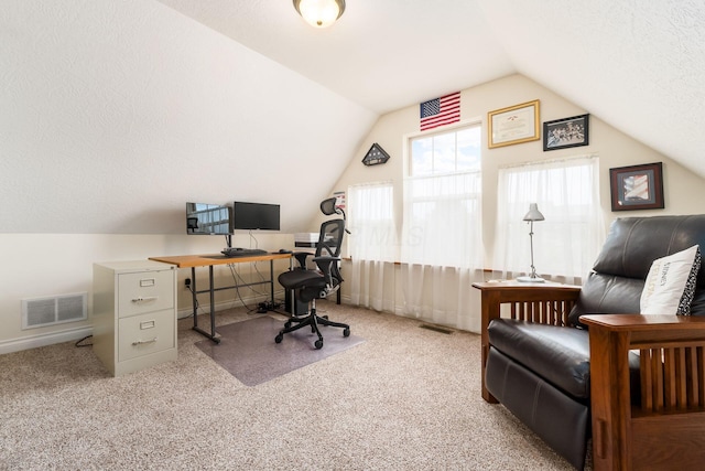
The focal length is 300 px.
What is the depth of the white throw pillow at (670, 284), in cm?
129.5
